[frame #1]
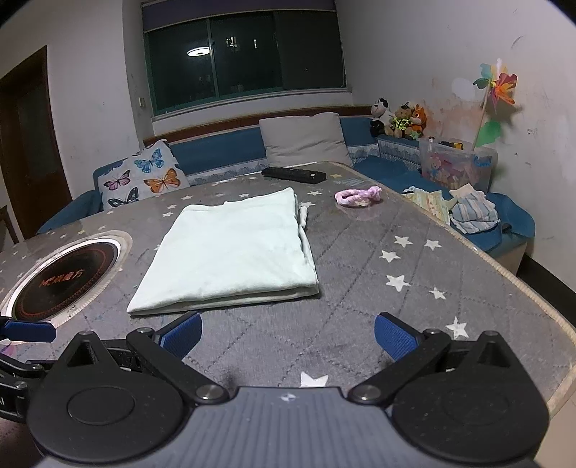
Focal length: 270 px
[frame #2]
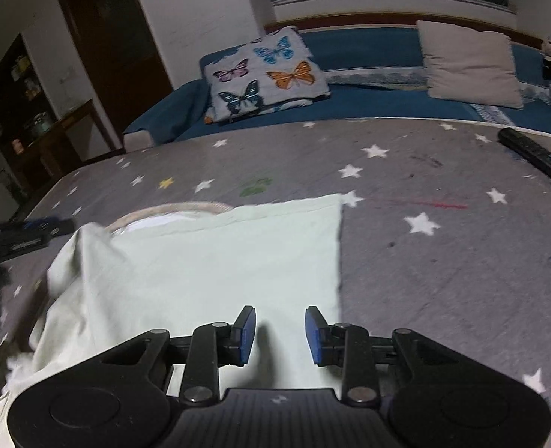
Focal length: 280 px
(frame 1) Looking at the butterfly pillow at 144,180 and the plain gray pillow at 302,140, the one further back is the plain gray pillow.
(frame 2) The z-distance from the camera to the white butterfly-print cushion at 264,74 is 1.32 m.
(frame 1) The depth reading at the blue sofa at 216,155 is 1.83 m.
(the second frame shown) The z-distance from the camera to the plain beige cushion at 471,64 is 1.03 m.
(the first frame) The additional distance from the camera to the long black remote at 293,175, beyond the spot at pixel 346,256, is 0.27 m.
